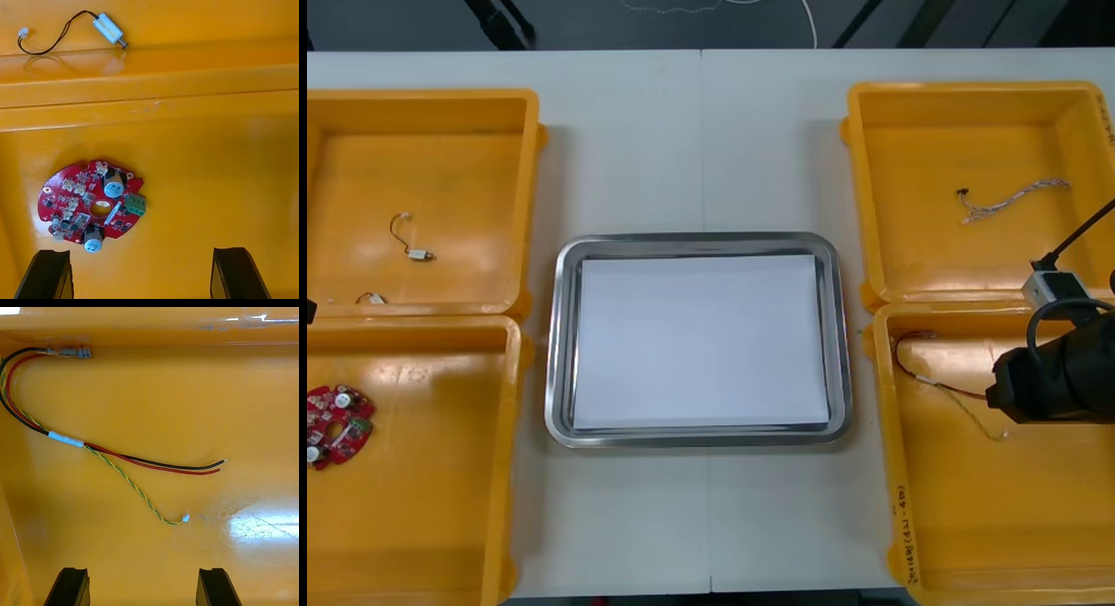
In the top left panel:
1. How broad is the round red circuit board near <93, 202>, in inches?
3.7 inches
2. the depth at the round red circuit board near <93, 202>, in inches?
10.7 inches
